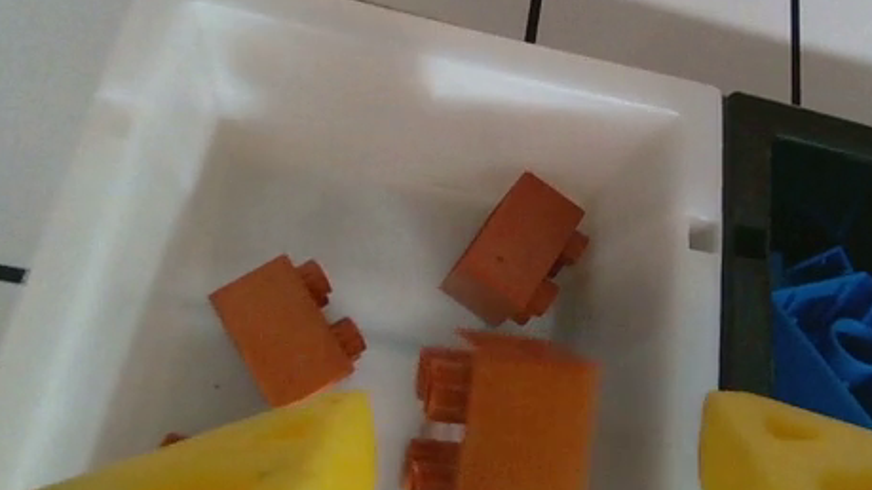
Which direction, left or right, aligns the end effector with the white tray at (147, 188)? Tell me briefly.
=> Relative to my fingers, the white tray at (147, 188) is on my left.
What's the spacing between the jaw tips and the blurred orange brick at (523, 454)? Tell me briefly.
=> Right now, the blurred orange brick at (523, 454) is 5.2 cm from the gripper tips.
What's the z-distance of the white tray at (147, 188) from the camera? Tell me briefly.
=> The white tray at (147, 188) sits 13.7 cm from the camera.
